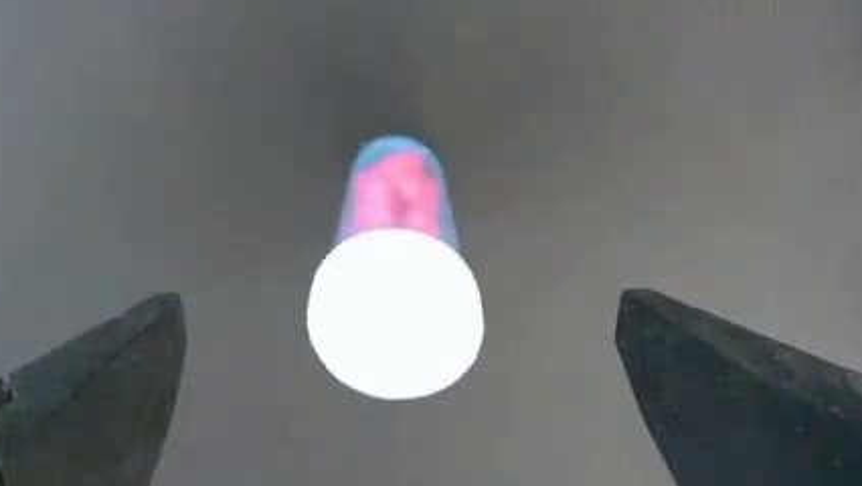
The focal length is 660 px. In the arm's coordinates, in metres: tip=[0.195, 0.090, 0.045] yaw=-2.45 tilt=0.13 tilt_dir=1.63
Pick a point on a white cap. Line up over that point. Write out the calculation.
White cap: at (395, 310)
Where the gripper would land: (419, 326)
Offset right in the picture ~ -0.004 m
Offset up in the picture ~ 0.009 m
Picture right, in the arm's axes = (cos(yaw), sin(yaw)) = (cos(-2.45), sin(-2.45)) = (-0.770, -0.638)
Picture up, in the arm's axes = (-sin(yaw), cos(yaw)) = (0.638, -0.770)
Move = offset right * picture right + offset up * picture up = -0.004 * (-0.770, -0.638) + 0.009 * (0.638, -0.770) = (0.009, -0.004) m
New position = tip + move = (0.195, 0.090) + (0.009, -0.004) = (0.204, 0.086) m
Length of the move = sqrt(0.009**2 + (-0.004)**2) = 0.010 m
Already lined up (within 0.02 m)? 0.010 < 0.02, so yes
